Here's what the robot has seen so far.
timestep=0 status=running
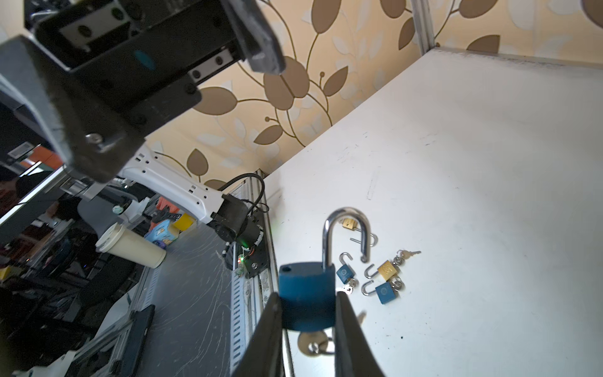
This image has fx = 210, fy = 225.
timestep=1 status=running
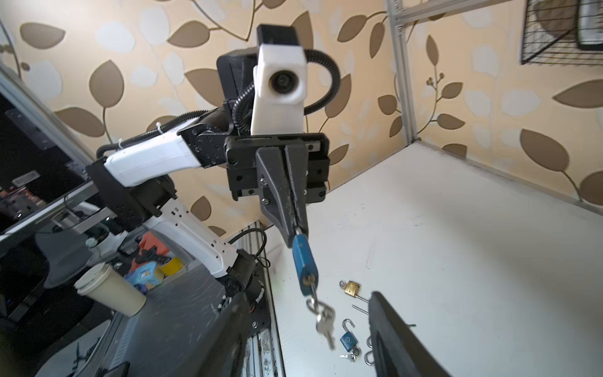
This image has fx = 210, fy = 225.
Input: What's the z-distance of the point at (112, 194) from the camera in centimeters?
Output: 35.8 cm
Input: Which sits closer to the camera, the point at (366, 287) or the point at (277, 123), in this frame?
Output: the point at (277, 123)
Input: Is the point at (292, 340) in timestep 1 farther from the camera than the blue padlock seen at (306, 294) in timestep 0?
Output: yes
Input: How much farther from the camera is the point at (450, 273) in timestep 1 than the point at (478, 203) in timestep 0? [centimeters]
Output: 10.6 cm
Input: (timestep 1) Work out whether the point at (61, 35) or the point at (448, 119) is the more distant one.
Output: the point at (448, 119)
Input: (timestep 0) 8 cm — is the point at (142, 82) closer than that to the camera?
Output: no
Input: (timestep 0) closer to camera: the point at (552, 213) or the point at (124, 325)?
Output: the point at (552, 213)
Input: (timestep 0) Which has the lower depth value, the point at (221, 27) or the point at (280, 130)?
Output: the point at (221, 27)
